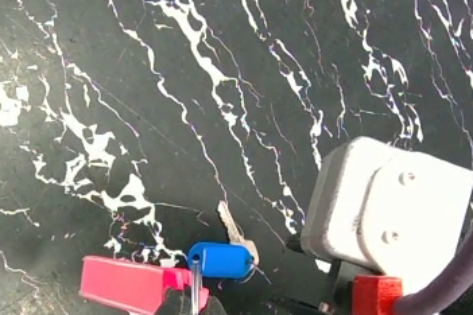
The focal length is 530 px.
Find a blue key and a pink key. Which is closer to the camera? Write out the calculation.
Blue key: pixel (224, 260), depth ≈ 34.6 cm
Pink key: pixel (121, 284), depth ≈ 19.9 cm
Depths: 19.9 < 34.6
Answer: pink key
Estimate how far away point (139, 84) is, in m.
0.317
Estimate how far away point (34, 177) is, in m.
0.283
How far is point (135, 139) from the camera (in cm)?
31.6
